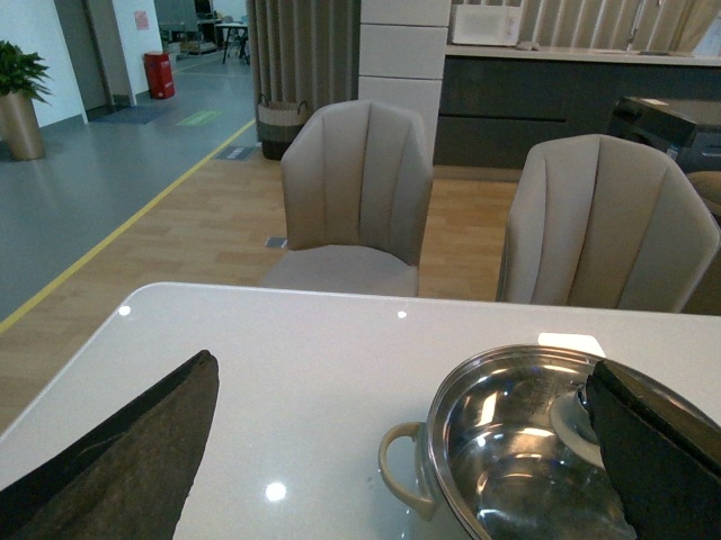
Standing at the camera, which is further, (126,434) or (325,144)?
(325,144)

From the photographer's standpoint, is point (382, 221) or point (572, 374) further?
point (382, 221)

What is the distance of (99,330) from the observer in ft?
2.234

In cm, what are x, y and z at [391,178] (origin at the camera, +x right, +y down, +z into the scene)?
(10.2, -31.3, 143.5)

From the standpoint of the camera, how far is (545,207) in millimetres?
1098

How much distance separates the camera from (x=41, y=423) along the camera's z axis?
526 mm

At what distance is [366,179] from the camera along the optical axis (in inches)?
58.61

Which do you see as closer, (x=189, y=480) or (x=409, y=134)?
(x=189, y=480)

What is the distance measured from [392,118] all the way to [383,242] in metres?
0.412

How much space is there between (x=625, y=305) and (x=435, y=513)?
1073 mm

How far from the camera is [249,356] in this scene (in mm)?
642

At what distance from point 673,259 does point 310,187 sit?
1.027 meters

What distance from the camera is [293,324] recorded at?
710mm

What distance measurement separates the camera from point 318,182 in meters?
1.475

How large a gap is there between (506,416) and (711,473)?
38.0 centimetres

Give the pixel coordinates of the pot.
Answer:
(517, 450)

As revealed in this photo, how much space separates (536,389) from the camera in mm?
426

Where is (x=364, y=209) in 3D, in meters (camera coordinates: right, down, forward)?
(0.017, -0.228, 1.542)
